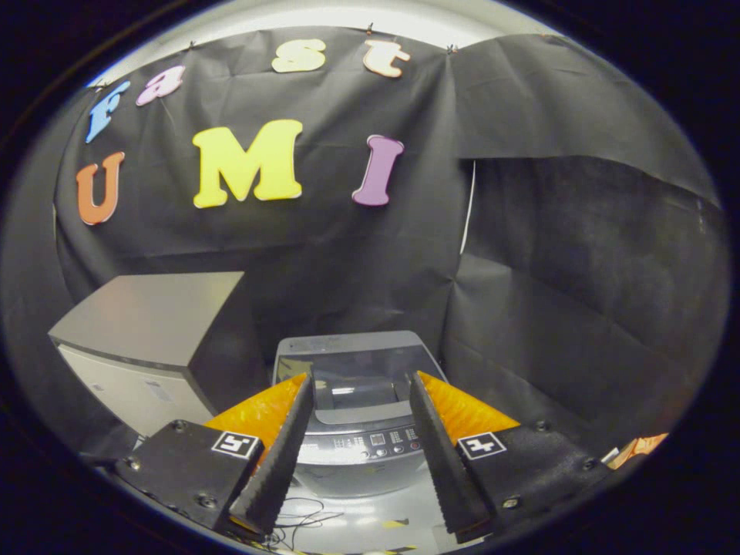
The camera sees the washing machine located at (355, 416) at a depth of 36.4 centimeters.
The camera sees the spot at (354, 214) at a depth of 82.8 centimeters.
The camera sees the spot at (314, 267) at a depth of 88.1 centimeters.
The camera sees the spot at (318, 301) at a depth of 94.7 centimeters.
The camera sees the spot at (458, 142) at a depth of 68.3 centimeters.
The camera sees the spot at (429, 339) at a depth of 98.7 centimeters.
